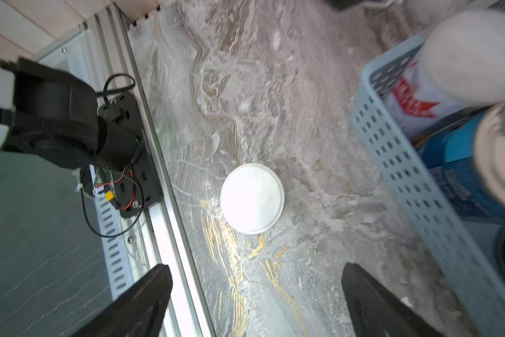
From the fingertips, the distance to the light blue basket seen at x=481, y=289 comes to 197 mm.
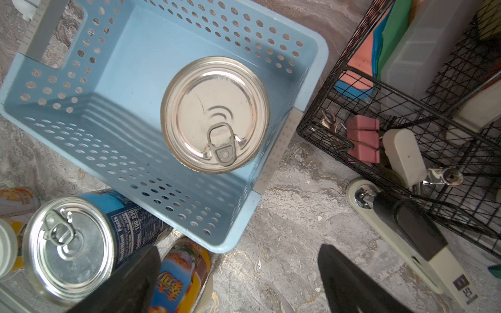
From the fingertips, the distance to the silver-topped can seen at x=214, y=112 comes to 96 mm.
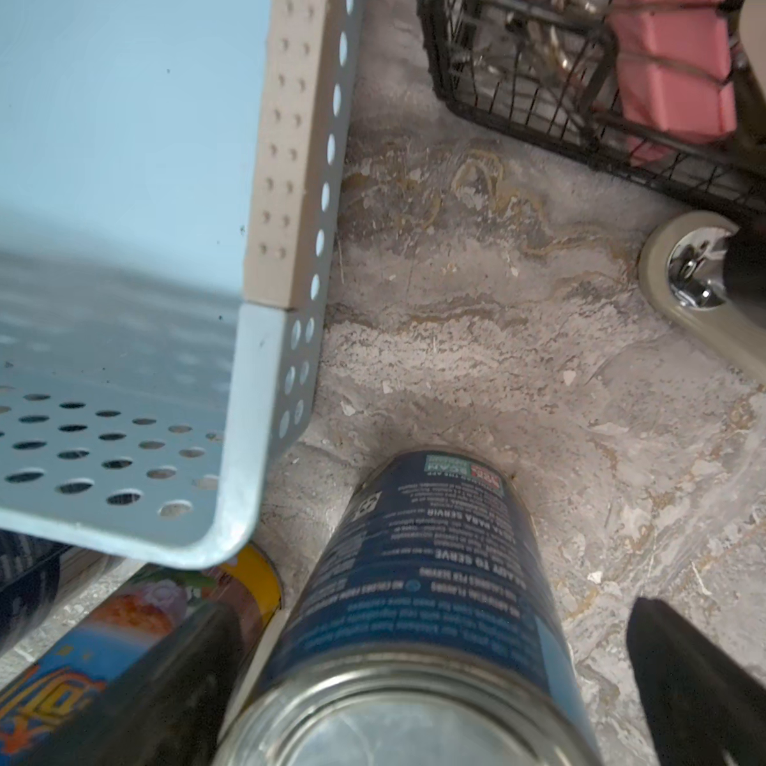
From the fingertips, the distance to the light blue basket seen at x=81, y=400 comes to 171 mm.
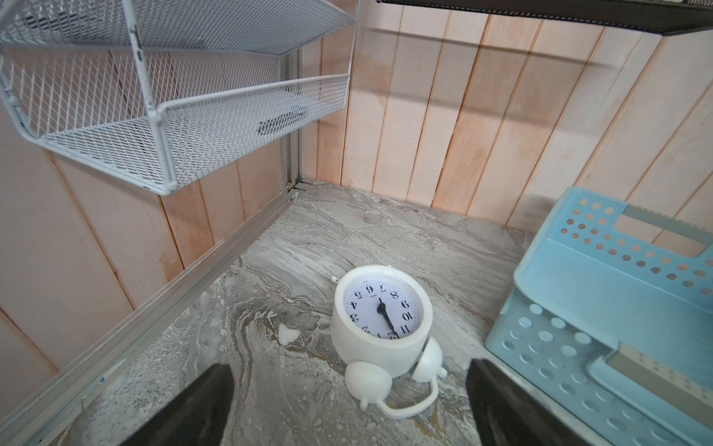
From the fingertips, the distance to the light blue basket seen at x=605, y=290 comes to 406 mm.
